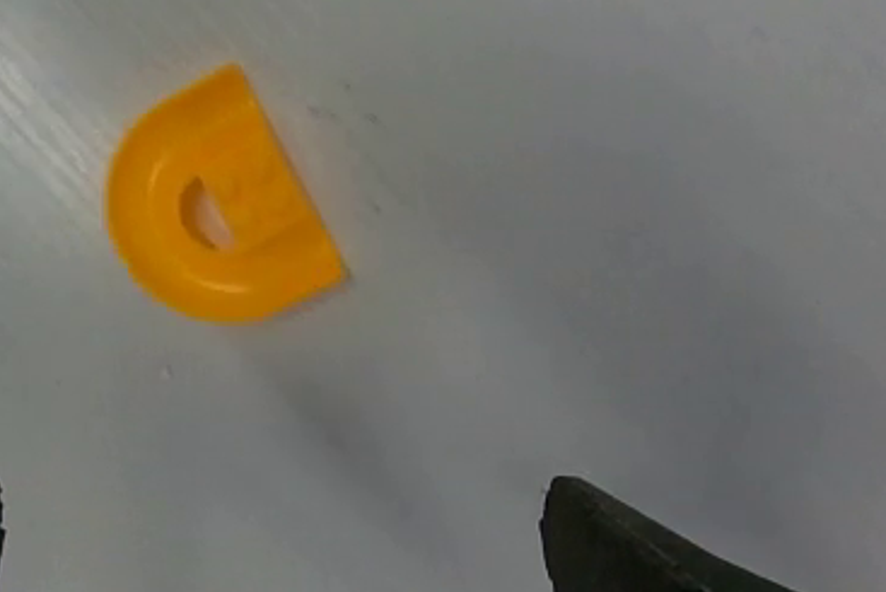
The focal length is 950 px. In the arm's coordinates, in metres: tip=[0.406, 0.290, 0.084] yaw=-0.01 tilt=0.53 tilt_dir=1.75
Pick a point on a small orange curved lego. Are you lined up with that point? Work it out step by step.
Small orange curved lego: at (203, 153)
Spot straight below the gripper: (314, 363)
Error right in the image ≈ -0.020 m
Error up in the image ≈ 0.047 m
Image right, in the arm's axes = (cos(yaw), sin(yaw)) = (cos(-0.01), sin(-0.01)) = (1.000, -0.010)
Image up, in the arm's axes = (-sin(yaw), cos(yaw)) = (0.010, 1.000)
Move = error right × image right + error up × image up = -0.020 × (1.000, -0.010) + 0.047 × (0.010, 1.000) = (-0.020, 0.047) m
Goal = tip + move = (0.406, 0.290) + (-0.020, 0.047) = (0.386, 0.337) m
Length of the move = √((-0.020)² + 0.047²) = 0.051 m
Lined up (within 0.02 m)? 0.051 ≥ 0.02, so no
